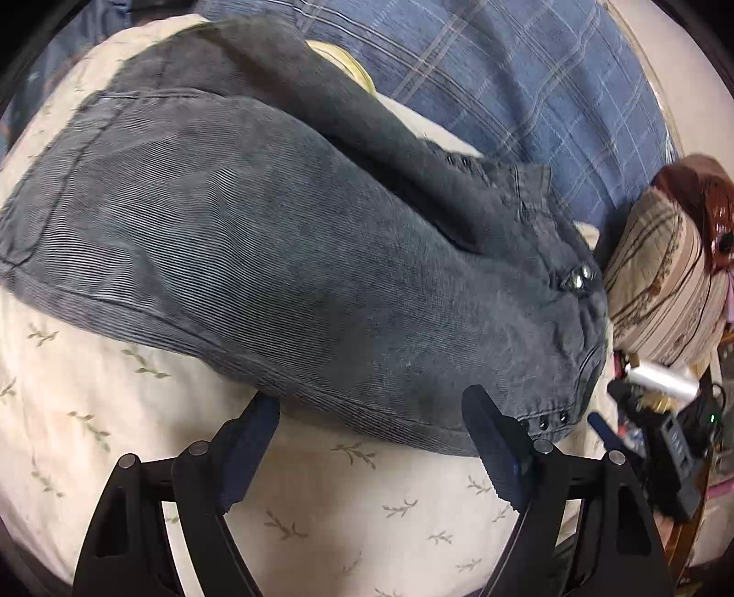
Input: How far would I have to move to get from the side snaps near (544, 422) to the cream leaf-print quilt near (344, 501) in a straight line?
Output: Approximately 186 millimeters
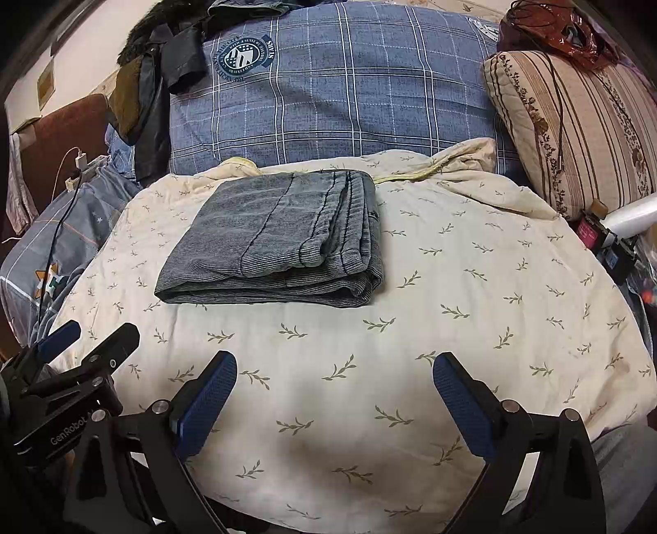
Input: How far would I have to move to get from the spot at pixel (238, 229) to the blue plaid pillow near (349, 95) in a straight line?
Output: Approximately 383 millimeters
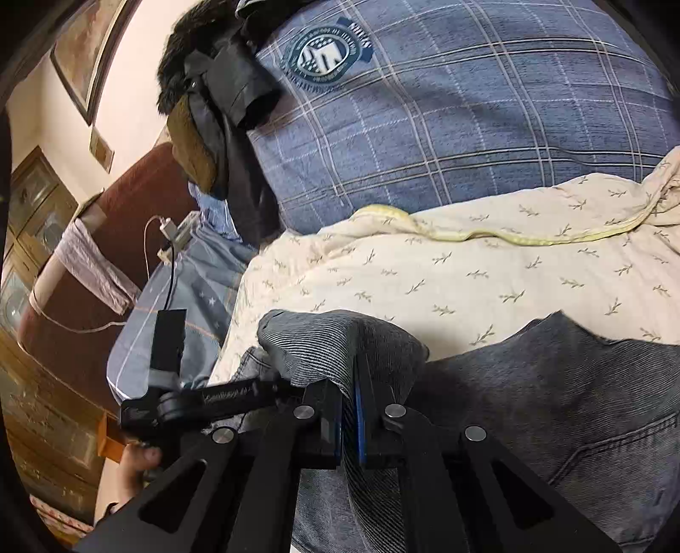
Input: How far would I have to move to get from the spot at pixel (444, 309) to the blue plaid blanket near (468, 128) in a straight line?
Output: Approximately 234 millimeters
